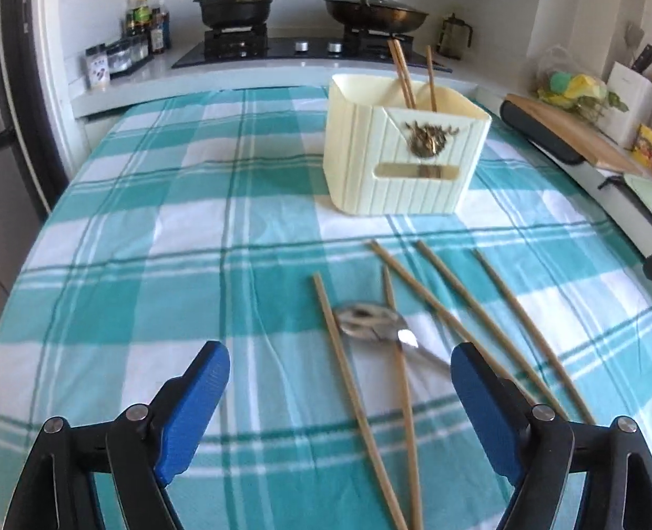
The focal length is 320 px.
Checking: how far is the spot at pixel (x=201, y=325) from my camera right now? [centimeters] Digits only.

24.1

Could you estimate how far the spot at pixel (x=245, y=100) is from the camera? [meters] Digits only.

0.586

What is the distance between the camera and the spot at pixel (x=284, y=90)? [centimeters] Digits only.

62.9

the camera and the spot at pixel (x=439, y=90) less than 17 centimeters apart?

No.

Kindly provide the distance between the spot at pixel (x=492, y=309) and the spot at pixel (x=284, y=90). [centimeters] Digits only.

60.5

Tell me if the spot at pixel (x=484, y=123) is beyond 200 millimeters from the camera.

Yes.

